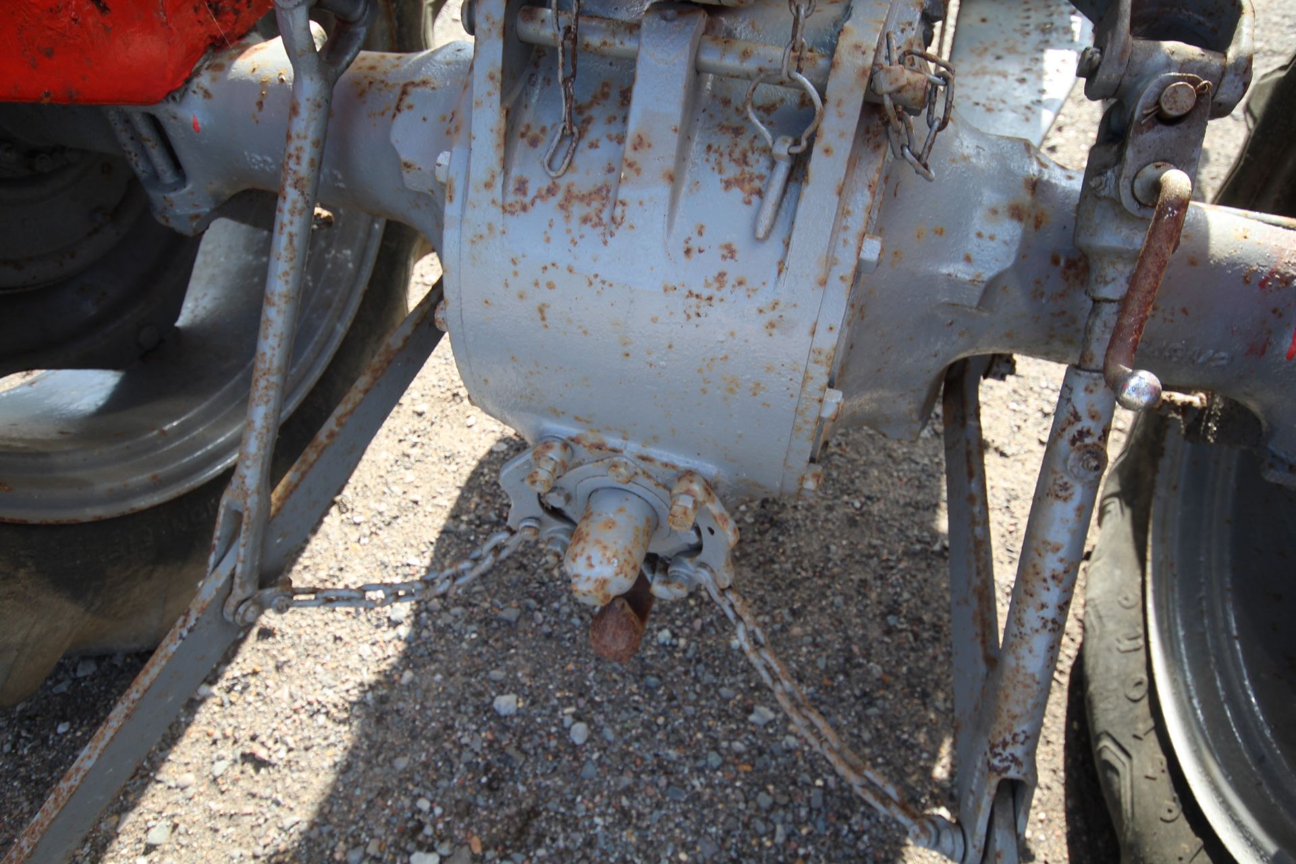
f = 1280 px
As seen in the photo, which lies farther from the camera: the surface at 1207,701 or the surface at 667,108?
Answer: The surface at 1207,701
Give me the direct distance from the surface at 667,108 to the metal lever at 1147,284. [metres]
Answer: Roughly 0.351m
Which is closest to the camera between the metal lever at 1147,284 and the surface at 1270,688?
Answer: The metal lever at 1147,284
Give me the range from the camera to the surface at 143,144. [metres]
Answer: Roughly 1.135m
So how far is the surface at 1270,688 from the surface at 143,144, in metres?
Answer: Roughly 1.188m
